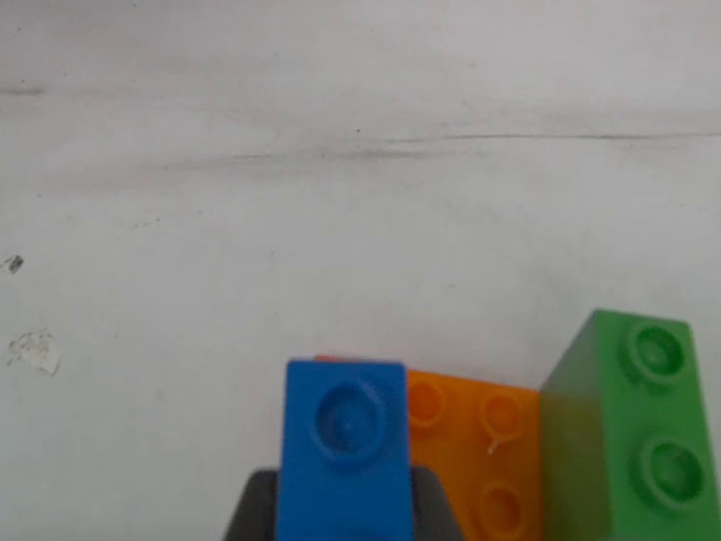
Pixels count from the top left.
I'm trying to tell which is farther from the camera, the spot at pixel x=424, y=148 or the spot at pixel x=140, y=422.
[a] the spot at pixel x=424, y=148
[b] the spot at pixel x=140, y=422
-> [a] the spot at pixel x=424, y=148
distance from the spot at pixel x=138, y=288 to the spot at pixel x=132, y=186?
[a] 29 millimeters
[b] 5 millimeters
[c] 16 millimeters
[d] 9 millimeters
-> [a] 29 millimeters
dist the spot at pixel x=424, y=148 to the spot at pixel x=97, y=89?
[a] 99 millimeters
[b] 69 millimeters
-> [a] 99 millimeters
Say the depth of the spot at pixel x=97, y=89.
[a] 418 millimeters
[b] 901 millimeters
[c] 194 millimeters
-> [c] 194 millimeters
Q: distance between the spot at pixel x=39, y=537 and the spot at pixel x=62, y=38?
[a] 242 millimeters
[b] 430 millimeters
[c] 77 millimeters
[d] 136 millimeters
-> [d] 136 millimeters
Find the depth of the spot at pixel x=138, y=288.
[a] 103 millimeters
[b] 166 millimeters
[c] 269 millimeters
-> [b] 166 millimeters
